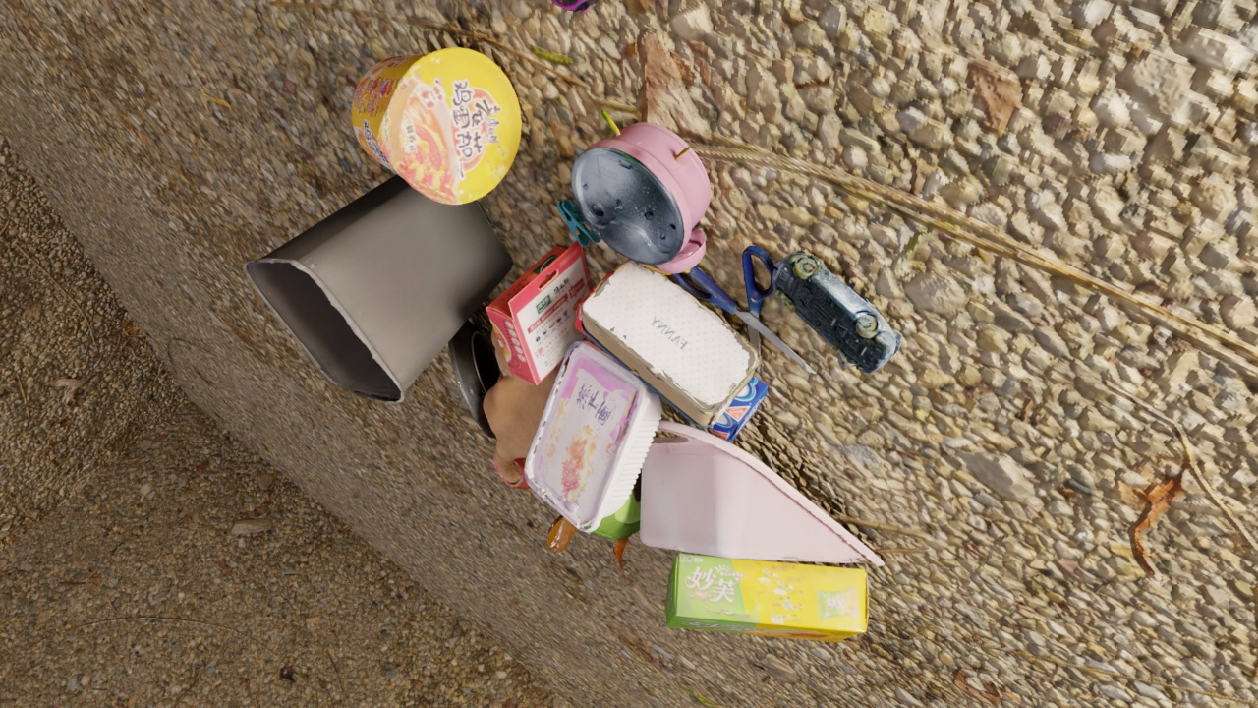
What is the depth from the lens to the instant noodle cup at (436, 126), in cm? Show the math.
Edge pixels: (352, 126), (521, 126)
Real size across the line of sight ≈ 15.9 cm
Apparent size = 521 − 352 = 169 px
Focal length ≈ 900 px
Distance = focal length × real size / apparent size = 900 × 15.9 / 169 = 84.7 cm
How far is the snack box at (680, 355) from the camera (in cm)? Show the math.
Edge pixels: (583, 302), (751, 415)
Real size across the line of sight ≈ 20.8 cm
Apparent size = √((751 − 583)² + (415 − 302)²) = 202 px
Distance = focal length × real size / apparent size = 900 × 20.8 / 202 = 92.7 cm
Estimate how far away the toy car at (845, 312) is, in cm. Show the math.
Edge pixels: (780, 260), (888, 361)
Real size across the line of sight ≈ 12.1 cm
Apparent size = √((888 − 780)² + (361 − 260)²) = 148 px
Distance = focal length × real size / apparent size = 900 × 12.1 / 148 = 73.6 cm
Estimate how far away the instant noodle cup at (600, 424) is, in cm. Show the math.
Edge pixels: (622, 365), (562, 516)
Real size across the line of sight ≈ 17.2 cm
Apparent size = √((622 − 562)² + (516 − 365)²) = 162 px
Distance = focal length × real size / apparent size = 900 × 17.2 / 162 = 95.6 cm
